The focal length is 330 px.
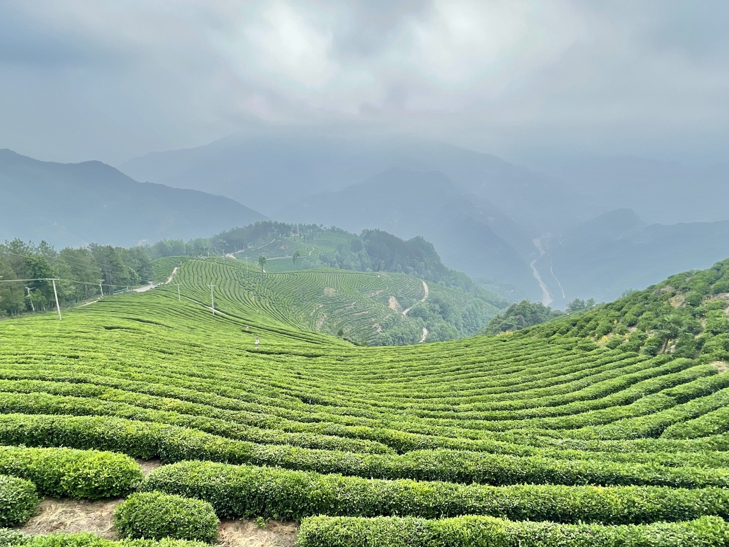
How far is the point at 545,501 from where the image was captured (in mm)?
10093

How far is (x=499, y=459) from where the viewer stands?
1252 cm

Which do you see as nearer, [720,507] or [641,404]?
[720,507]

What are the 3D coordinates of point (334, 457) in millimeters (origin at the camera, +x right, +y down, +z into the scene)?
(-1168, 6596, 11516)

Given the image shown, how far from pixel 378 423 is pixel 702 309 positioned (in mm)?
31611

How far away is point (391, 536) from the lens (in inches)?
316

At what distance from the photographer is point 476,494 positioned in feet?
33.2

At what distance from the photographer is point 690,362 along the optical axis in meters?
25.1

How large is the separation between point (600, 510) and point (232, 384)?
17319mm

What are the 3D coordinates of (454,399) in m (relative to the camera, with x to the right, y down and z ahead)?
(5.63, 8.29, 21.94)

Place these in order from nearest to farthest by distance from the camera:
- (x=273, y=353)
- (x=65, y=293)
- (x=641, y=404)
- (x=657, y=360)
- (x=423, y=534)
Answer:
(x=423, y=534) < (x=641, y=404) < (x=657, y=360) < (x=273, y=353) < (x=65, y=293)

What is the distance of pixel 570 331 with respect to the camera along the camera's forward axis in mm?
37654

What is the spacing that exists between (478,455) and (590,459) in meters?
4.86

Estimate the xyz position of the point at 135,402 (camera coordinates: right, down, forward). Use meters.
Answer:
(-10.68, 6.04, 13.93)

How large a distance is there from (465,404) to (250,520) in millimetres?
15509

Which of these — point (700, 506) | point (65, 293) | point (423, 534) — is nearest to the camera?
point (423, 534)

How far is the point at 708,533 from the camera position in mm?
9044

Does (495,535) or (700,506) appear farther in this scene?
(700,506)

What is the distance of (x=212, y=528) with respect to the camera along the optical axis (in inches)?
317

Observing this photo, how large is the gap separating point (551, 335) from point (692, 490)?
96.6 ft

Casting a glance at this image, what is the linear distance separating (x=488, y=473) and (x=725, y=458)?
9343 mm

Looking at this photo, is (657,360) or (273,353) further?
(273,353)

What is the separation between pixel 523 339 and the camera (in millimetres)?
39333
